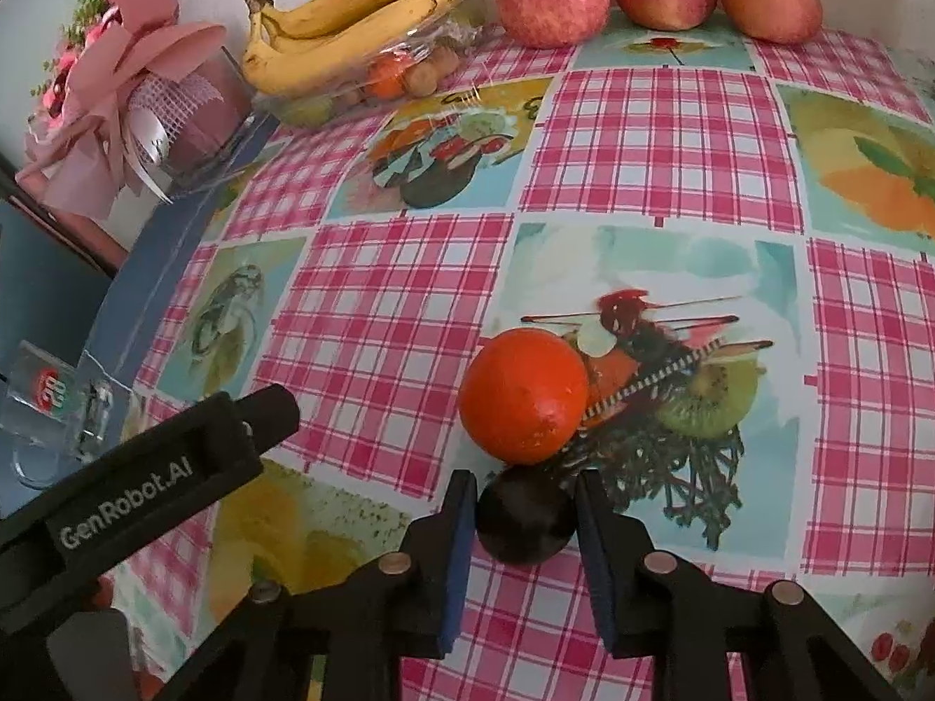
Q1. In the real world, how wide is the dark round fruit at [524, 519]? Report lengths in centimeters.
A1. roughly 2.7 centimeters

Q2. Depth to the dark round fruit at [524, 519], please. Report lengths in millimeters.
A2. Depth: 108 millimeters.

